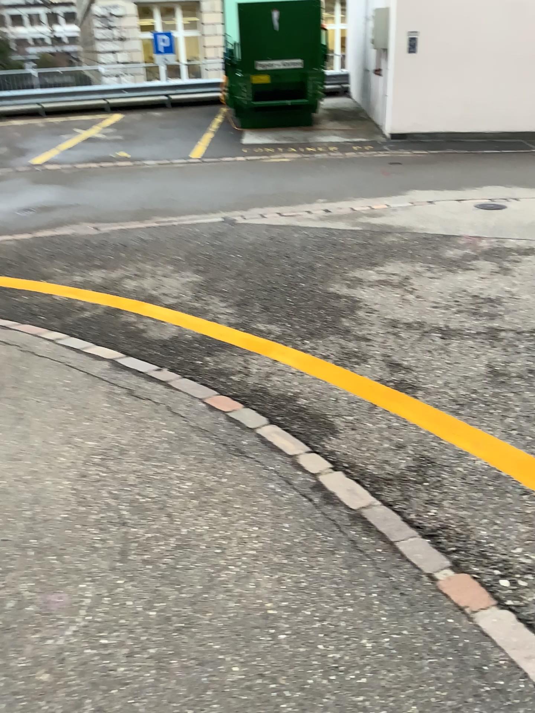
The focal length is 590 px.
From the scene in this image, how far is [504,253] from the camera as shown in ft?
14.6

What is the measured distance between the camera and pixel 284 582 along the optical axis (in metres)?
1.63

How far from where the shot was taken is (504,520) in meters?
1.85

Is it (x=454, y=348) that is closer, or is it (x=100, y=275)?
(x=454, y=348)

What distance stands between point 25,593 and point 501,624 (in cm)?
127

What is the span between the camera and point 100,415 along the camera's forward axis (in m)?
2.48

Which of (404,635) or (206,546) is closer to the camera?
(404,635)

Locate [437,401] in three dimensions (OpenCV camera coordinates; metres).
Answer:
(0.74, 0.23, 2.55)

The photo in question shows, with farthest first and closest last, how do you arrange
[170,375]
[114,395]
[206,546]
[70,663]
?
[170,375] > [114,395] > [206,546] > [70,663]

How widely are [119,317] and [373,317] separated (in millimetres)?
1525

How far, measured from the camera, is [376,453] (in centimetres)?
220

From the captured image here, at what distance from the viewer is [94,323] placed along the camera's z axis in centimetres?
351

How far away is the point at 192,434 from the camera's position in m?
2.33

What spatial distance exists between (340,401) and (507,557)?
1025 mm

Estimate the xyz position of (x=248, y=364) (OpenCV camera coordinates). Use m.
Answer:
(-0.09, 0.08, 2.93)

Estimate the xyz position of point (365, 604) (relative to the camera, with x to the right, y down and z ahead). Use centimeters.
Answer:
(26, 67, 155)

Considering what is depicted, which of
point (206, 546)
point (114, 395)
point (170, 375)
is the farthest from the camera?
point (170, 375)

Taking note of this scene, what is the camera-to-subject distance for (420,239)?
4887 millimetres

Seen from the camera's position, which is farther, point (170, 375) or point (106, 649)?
point (170, 375)

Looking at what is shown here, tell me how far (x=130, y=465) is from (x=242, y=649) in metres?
0.88

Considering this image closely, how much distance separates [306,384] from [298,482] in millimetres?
760

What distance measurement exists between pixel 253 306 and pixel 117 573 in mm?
2221

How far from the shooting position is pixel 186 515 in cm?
190
